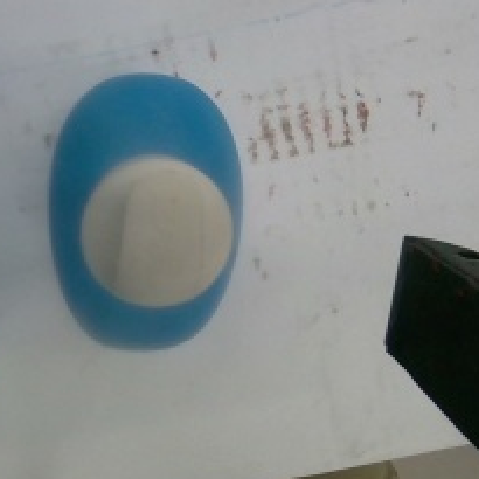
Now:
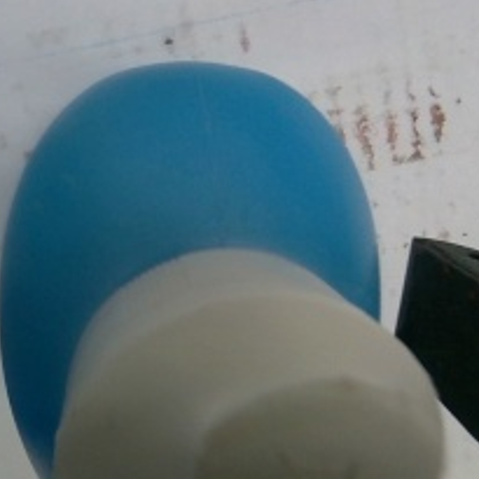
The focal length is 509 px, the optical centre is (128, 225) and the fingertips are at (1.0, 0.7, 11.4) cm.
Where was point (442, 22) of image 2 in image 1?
[365, 39]
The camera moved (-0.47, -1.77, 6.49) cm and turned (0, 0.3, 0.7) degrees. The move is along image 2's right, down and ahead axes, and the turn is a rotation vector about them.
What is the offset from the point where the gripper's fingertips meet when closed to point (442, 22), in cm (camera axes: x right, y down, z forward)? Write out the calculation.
Same point in image 1: (365, 39)
Lens distortion: small
Without the rotation = (365, 39) rotated by (0, -0.3, -0.7) degrees = (359, 37)
Disparity in x = 359 - 442 = -83 px
Pixels from centre = 359 - 128 = 231 px
Depth = (focal length × move right - pixels from centre × move ahead) / disparity = (509 × (-0.47) - 231 × 6.49) / (-83) = (-239.23 - 1499.19) / (-83) = -1738.42 / (-83) = 20.9 cm
Right of the camera ≈ 13.0 cm
Down from the camera ≈ -8.5 cm
From the fingertips = (right, down, depth) - fingertips = (13.0, -8.5, 20.9) - (1.0, 0.7, 11.4) = (12.0, -9.2, 9.5) cm
Between the fingers? no
